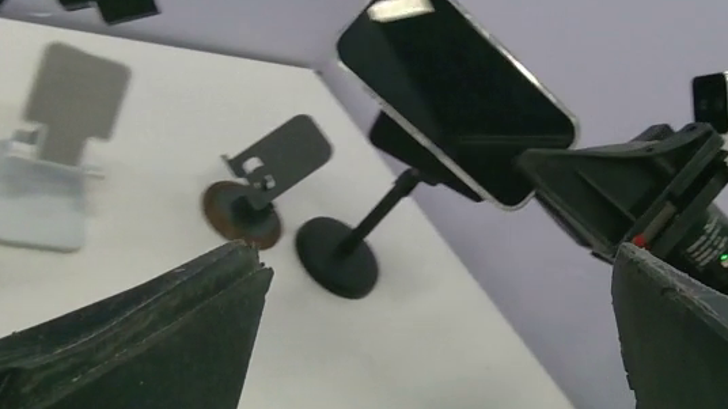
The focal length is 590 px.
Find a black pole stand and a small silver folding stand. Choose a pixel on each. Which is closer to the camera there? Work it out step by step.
Black pole stand: at (336, 254), depth ≈ 68.0 cm
Small silver folding stand: at (35, 193), depth ≈ 47.7 cm
Compare the depths: 47.7 < 68.0
Answer: small silver folding stand
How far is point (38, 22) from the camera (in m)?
0.641
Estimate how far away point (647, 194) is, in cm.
35.8
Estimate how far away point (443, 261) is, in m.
0.871
